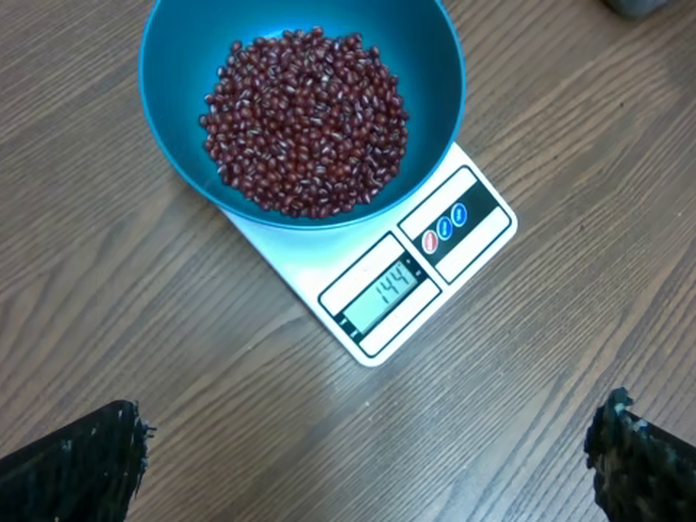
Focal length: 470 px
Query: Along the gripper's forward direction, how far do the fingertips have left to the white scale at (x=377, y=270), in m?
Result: 0.209m
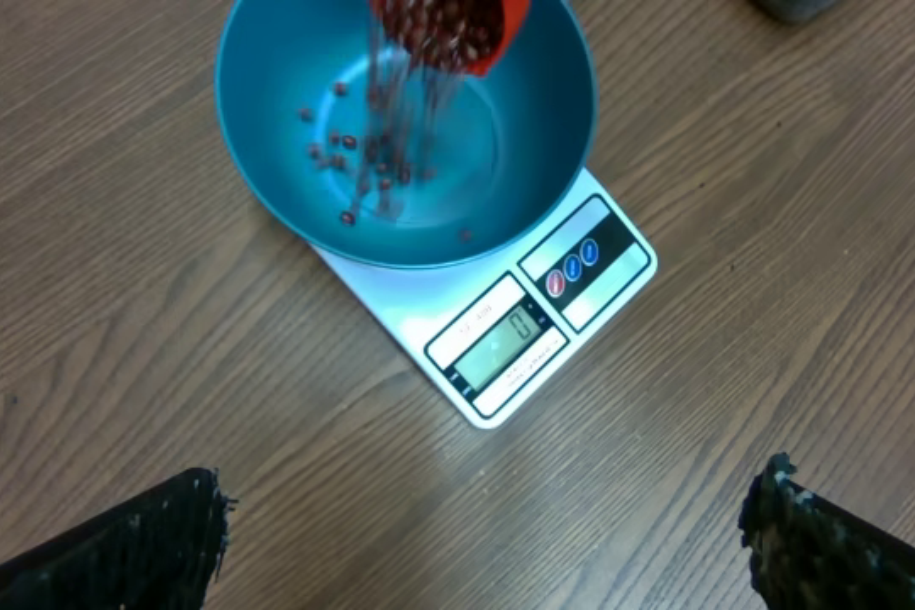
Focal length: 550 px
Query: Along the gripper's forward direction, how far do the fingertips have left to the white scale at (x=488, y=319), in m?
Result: 0.207m
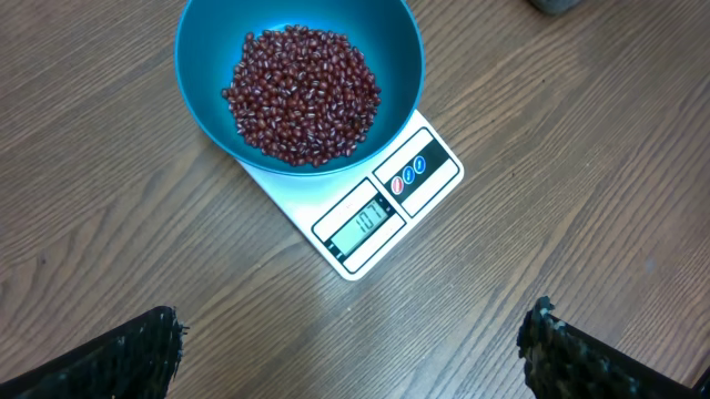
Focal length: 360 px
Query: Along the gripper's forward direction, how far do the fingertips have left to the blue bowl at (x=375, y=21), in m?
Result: 0.251m
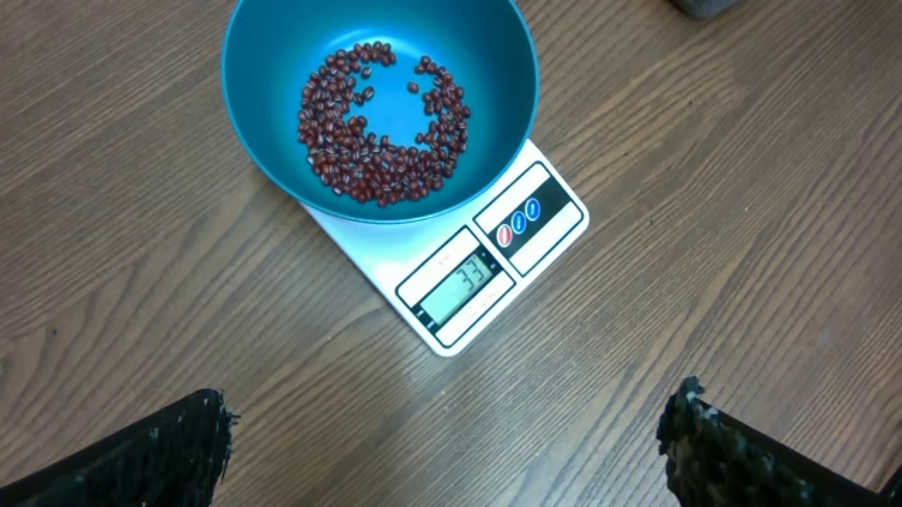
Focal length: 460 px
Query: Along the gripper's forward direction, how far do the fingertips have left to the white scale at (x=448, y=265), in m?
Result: 0.207m
